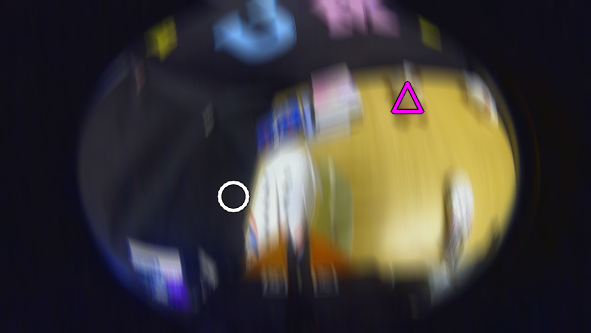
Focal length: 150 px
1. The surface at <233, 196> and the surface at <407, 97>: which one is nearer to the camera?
surface at <407, 97>
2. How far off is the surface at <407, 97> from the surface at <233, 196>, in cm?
111.0
